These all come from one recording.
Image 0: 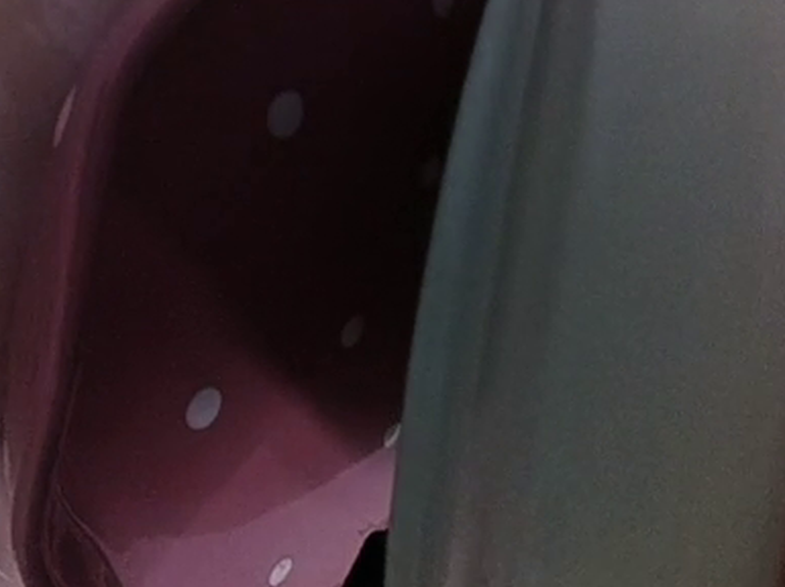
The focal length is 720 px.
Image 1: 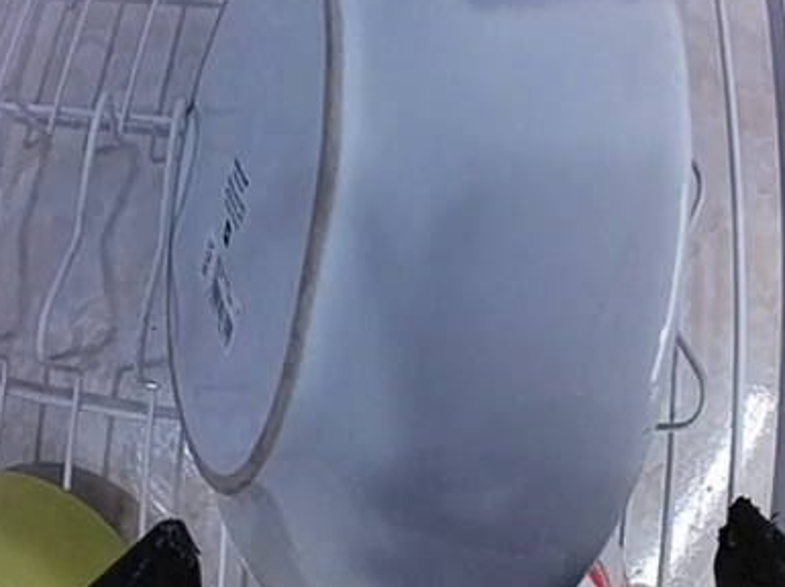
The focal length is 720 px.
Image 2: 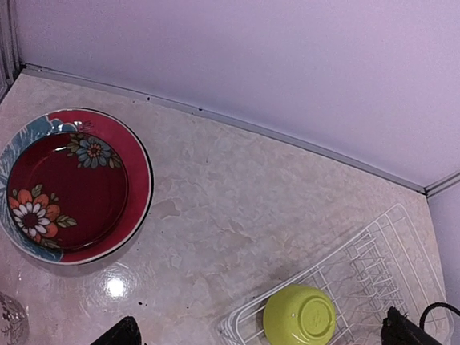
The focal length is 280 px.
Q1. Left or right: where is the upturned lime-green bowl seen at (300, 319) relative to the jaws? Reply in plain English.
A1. Right.

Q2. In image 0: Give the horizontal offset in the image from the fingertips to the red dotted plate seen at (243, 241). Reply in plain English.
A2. That's 3.0 cm to the left.

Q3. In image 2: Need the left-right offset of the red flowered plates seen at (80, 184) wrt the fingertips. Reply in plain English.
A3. It comes to 21.9 cm to the left.

